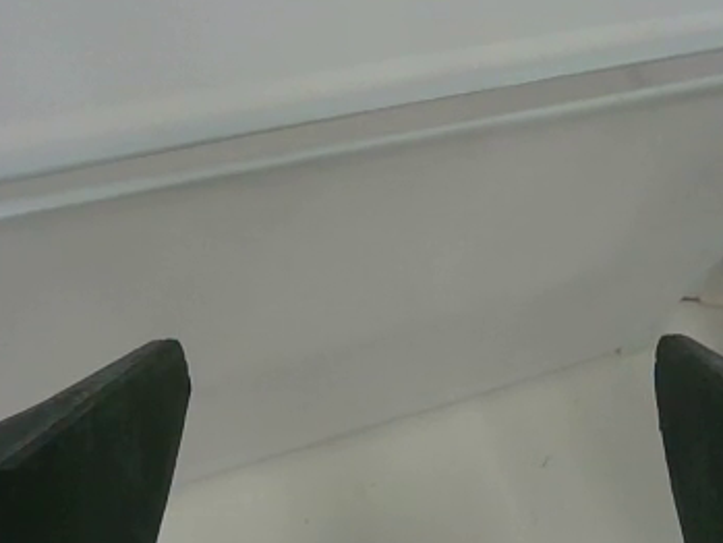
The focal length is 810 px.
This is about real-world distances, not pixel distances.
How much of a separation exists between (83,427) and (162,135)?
0.130 m

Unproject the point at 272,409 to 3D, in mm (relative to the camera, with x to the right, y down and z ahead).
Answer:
(-45, 71, 424)

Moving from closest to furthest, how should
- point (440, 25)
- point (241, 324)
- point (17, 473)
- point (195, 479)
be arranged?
point (17, 473), point (440, 25), point (241, 324), point (195, 479)

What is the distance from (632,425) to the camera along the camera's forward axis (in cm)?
54.6

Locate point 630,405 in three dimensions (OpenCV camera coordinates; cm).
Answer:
(18.8, 9.4, 55.4)

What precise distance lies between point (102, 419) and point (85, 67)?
14.7 centimetres

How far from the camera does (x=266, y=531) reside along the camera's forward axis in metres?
0.489

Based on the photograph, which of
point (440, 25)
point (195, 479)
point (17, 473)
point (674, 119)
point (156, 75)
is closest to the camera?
point (17, 473)

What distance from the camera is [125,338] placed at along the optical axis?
0.999 feet

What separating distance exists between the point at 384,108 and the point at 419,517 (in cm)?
33.1

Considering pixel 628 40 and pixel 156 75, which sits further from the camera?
pixel 628 40

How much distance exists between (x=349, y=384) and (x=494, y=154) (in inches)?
7.64

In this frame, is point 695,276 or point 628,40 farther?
point 695,276

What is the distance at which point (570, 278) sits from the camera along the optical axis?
406 millimetres

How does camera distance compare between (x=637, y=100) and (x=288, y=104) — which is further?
(x=637, y=100)

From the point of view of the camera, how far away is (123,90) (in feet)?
0.767

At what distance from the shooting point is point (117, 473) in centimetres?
12.4

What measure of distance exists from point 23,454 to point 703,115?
0.889ft

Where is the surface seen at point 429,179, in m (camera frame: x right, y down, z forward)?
(0.023, -0.031, 0.272)

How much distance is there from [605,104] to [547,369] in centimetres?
31.3

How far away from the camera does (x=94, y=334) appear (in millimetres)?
295

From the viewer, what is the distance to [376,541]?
19.40 inches

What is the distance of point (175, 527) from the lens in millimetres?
485
